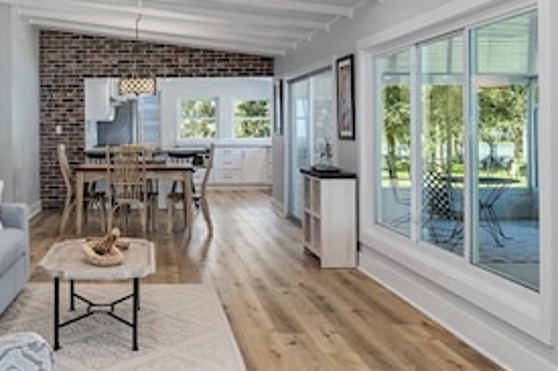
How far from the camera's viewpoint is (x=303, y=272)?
17.9 feet

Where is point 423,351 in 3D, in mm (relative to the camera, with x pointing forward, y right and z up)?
(3717, 716, -865)

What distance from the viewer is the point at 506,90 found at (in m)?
3.84

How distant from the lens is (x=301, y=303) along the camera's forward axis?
453 cm

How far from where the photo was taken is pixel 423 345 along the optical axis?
3.82 meters

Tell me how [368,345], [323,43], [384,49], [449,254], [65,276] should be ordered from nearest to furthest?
[65,276]
[368,345]
[449,254]
[384,49]
[323,43]

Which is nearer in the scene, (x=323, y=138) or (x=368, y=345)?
(x=368, y=345)

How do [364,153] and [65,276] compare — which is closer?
[65,276]

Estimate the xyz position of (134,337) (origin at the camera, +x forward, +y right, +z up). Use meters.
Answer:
(3.38, -0.78, -0.81)

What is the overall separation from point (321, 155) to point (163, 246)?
2159 mm

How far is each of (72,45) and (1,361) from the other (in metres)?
8.82

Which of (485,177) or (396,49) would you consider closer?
(485,177)

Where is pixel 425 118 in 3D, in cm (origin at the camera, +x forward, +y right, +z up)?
(490, 101, 50)

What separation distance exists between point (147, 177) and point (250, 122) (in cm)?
513

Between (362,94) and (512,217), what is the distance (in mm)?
2071

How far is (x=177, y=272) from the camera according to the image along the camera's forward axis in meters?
5.21

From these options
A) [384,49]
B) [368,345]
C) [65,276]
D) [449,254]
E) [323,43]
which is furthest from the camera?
[323,43]

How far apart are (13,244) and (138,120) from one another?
7014mm

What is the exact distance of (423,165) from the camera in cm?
495

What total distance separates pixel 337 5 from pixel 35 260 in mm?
3526

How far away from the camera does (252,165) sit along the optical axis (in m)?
11.7

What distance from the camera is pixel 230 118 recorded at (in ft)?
37.9

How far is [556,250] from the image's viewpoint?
10.4 ft
